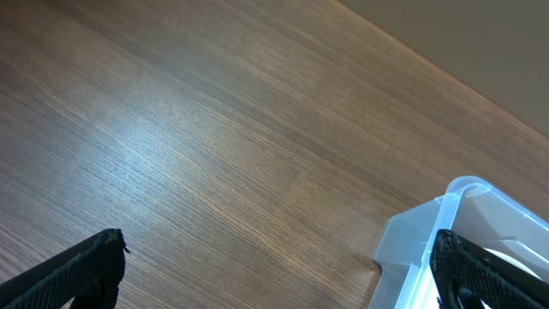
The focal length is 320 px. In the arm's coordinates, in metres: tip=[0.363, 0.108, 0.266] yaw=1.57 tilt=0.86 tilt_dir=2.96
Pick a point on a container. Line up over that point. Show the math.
Container: pixel (475, 210)
Spot straight below the gripper: (227, 256)
Gap right in the picture ~ 0.226 m
Gap up in the picture ~ 0.040 m
Picture right, in the arm's axes = (cos(yaw), sin(yaw)) = (cos(1.57), sin(1.57)) = (0.001, 1.000)
Picture up, in the arm's axes = (-sin(yaw), cos(yaw)) = (-1.000, 0.001)
Move = gap right * picture right + gap up * picture up = 0.226 * (0.001, 1.000) + 0.040 * (-1.000, 0.001) = (-0.040, 0.226) m
New position = tip + move = (0.363, 0.108) + (-0.040, 0.226) = (0.323, 0.334) m
Length of the move = sqrt((-0.040)**2 + 0.226**2) = 0.230 m
Lined up before the move (within 0.02 m)? 0.230 >= 0.02, so no
